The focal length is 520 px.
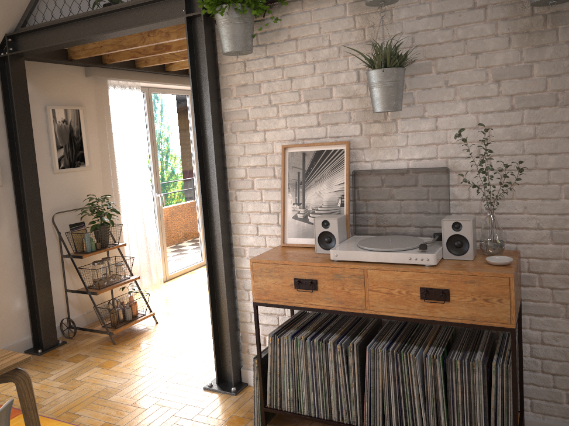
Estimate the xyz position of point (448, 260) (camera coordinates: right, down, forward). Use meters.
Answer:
(0.76, 0.22, 2.41)

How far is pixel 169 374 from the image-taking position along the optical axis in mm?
3655

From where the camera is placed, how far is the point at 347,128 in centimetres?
283

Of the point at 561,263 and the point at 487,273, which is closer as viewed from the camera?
the point at 487,273

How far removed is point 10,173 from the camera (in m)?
4.10

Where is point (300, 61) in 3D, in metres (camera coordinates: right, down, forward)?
(0.09, -0.86, 2.89)

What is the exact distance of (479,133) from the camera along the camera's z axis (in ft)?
8.29

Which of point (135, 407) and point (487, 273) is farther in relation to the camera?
point (135, 407)

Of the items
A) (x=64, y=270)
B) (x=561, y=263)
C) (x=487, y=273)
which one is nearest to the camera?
(x=487, y=273)

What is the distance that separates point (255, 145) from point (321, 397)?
4.81 ft

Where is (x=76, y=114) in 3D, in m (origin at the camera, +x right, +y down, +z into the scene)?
(-1.87, -0.89, 4.63)

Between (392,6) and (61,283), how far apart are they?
11.7ft

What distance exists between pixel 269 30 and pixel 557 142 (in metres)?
1.64

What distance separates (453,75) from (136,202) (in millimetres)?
3625

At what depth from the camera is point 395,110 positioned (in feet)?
8.13

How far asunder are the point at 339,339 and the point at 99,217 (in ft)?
9.22

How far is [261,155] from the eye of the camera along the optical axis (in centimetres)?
311

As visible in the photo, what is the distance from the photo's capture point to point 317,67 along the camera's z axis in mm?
2854

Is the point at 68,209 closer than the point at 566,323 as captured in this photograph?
No

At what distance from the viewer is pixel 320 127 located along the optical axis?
9.53 ft

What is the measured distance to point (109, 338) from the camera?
4410mm

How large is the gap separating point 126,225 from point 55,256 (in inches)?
31.4

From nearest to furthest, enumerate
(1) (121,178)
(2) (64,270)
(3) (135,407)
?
1. (3) (135,407)
2. (2) (64,270)
3. (1) (121,178)
